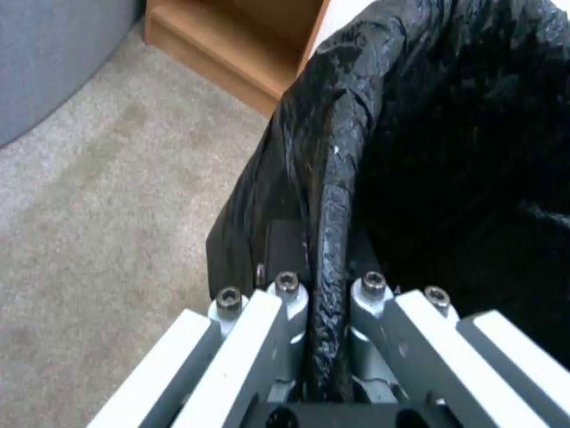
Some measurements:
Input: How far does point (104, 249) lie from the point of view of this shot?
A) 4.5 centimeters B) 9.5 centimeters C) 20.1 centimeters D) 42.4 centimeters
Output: D
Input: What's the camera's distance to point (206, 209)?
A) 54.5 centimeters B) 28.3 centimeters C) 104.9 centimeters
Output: A
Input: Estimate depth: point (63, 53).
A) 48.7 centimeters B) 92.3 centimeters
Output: A
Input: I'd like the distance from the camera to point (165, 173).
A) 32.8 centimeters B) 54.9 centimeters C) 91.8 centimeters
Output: B
